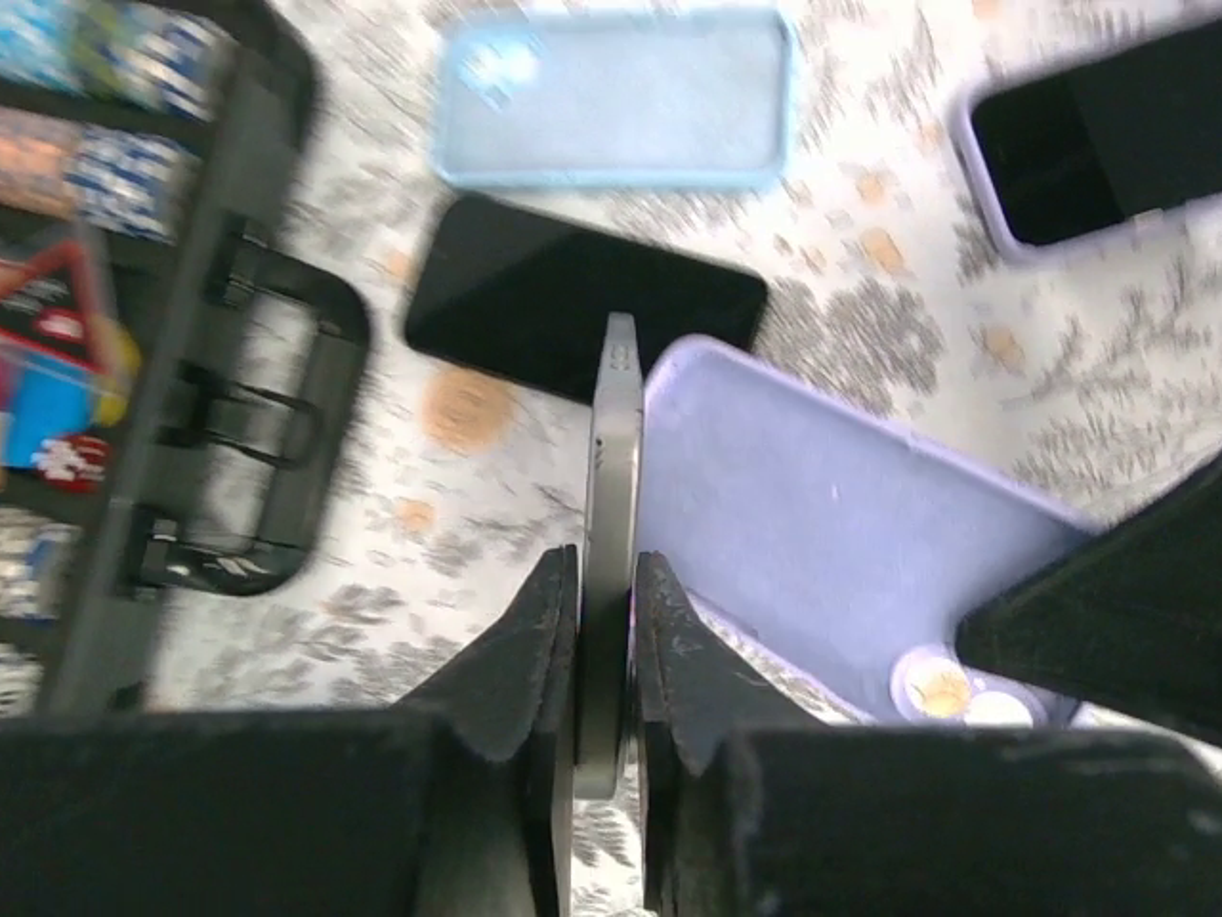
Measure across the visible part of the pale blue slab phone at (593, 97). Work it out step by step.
Actual span: about 15.3 cm
Edge pixels: (440, 97), (791, 99)
Span in the image = sqrt((791 - 440)^2 + (99 - 97)^2) = 351 px
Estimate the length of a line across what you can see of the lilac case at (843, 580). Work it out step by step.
Actual span: about 7.5 cm
Edge pixels: (800, 669), (915, 436)
Span in the image = sqrt((915 - 800)^2 + (669 - 436)^2) = 260 px
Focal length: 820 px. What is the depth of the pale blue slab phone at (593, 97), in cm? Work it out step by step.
Depth = focal length * actual span / span in the image = 820 * 15.3 / 351 = 35.7 cm
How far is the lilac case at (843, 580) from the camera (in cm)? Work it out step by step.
Depth = focal length * actual span / span in the image = 820 * 7.5 / 260 = 23.7 cm
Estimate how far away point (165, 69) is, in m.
0.314
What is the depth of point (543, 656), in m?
0.094
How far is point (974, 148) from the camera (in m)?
0.314
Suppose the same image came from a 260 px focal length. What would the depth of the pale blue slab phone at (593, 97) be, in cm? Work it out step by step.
Depth = focal length * actual span / span in the image = 260 * 15.3 / 351 = 11.3 cm
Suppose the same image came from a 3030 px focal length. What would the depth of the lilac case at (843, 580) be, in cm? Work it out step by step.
Depth = focal length * actual span / span in the image = 3030 * 7.5 / 260 = 87.4 cm
